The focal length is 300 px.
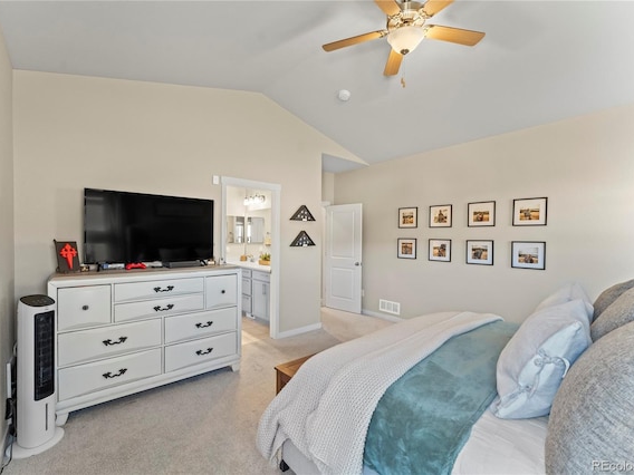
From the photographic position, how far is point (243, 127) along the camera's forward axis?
11.9ft

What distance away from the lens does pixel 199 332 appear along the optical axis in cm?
270

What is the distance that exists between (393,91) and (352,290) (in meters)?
3.27

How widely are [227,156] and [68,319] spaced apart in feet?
7.29

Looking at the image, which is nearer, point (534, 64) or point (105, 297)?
point (105, 297)

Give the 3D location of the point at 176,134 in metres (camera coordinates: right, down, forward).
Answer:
(-1.49, -1.10, 3.09)

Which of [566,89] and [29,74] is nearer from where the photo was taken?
[29,74]

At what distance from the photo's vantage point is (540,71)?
9.16 ft

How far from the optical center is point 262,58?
9.43 ft

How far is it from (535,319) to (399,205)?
3.55 meters

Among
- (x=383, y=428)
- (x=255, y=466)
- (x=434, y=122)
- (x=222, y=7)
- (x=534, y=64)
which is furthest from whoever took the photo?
(x=434, y=122)

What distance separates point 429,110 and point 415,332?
278 cm

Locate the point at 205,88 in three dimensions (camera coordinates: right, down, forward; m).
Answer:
(-1.26, -1.68, 3.29)

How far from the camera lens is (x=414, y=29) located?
1.90m

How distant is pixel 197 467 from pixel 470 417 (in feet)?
5.07

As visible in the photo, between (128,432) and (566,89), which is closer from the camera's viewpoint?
(128,432)

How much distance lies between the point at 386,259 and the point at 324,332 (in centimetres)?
163

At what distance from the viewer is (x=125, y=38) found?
7.28 feet

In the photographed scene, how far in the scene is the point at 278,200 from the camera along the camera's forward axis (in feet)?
13.1

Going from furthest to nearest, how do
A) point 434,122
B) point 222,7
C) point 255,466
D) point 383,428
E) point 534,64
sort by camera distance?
point 434,122, point 534,64, point 222,7, point 255,466, point 383,428

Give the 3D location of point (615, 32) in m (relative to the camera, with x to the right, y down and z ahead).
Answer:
(2.28, -1.57, 2.34)

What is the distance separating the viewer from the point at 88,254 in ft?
8.06

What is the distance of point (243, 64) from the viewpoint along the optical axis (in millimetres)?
2925
